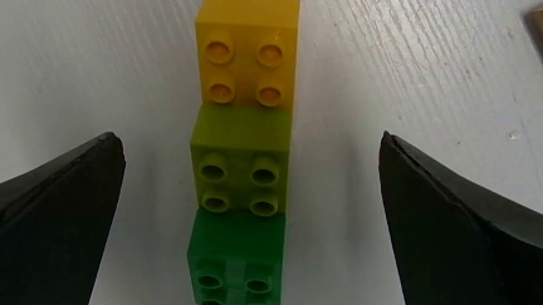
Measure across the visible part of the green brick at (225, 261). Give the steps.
Actual size ≈ 3.1 cm
Endpoints: (188, 259), (282, 265)
Apparent size = sqrt((282 - 188)^2 + (265 - 259)^2) = 94 px
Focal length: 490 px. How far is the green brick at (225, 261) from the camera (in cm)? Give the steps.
Depth = focal length * actual size / apparent size = 490 * 3.1 / 94 = 16.2 cm
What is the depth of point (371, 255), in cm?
20.6
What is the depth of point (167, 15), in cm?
19.7
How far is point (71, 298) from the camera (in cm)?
11.3
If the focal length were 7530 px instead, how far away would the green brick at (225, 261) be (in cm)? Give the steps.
Depth = focal length * actual size / apparent size = 7530 * 3.1 / 94 = 248.3 cm
